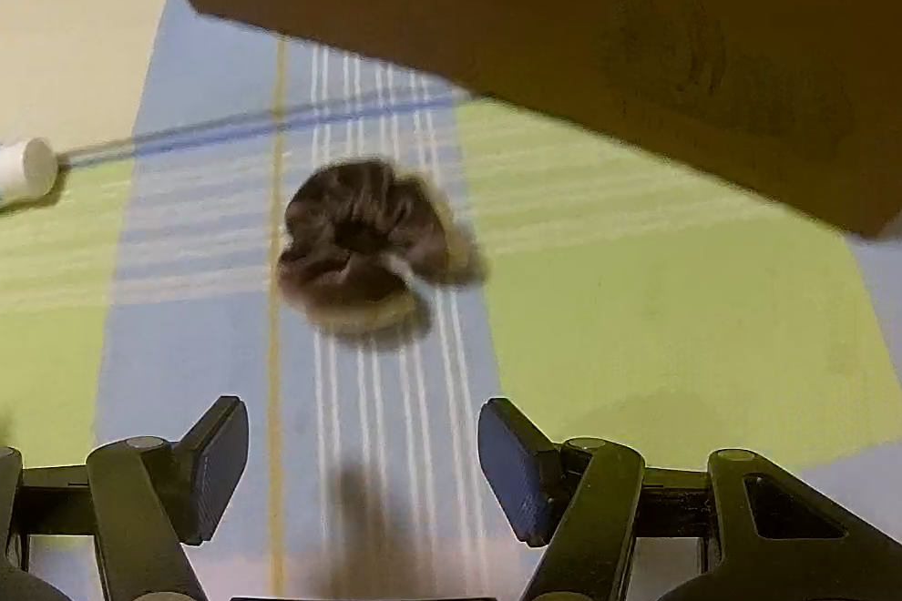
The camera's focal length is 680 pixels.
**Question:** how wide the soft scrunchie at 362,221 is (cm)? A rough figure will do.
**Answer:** Somewhere near 6 cm.

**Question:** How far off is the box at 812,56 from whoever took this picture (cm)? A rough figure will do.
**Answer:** The camera is 17 cm from the box at 812,56.

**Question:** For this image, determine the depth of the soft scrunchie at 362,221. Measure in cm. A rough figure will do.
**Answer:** Approximately 22 cm.

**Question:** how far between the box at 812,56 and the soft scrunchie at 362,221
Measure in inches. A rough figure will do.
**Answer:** Somewhere around 6 in.

